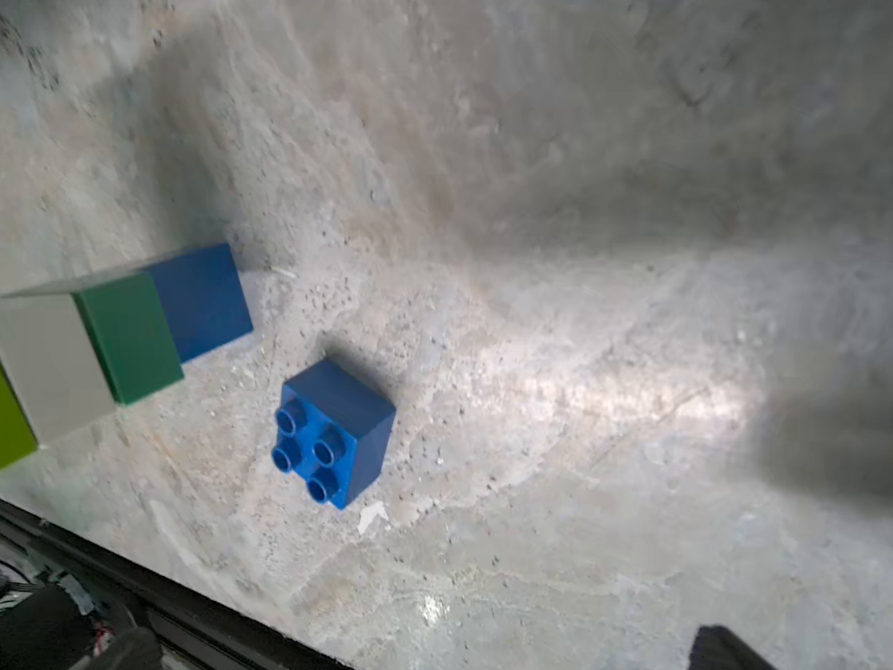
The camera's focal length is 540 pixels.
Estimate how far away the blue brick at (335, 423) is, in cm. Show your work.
Real size ≈ 3.6 cm
Edge pixels: (299, 476), (363, 384)
Size in pixels = √((363 − 299)² + (476 − 384)²) = 112 px
Depth = focal length × real size / size in pixels = 540 × 3.6 / 112 = 17.4 cm
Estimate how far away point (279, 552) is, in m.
0.248
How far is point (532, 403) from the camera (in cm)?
14.2
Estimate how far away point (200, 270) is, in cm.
18.3
